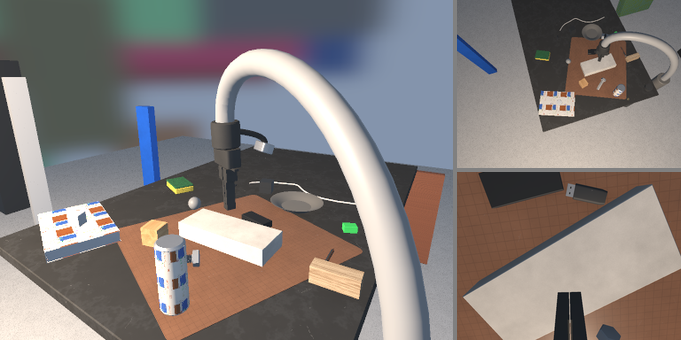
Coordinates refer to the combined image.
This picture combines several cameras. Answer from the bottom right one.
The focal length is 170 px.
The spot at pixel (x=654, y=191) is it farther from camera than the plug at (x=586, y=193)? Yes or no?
no
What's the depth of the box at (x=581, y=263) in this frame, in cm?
19.0 centimeters
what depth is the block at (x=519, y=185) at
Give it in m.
0.183 meters
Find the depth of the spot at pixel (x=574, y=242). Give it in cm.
18.2 centimeters
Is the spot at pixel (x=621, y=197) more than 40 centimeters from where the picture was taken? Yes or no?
no
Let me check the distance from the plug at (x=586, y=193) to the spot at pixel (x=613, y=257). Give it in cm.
8.0 centimeters
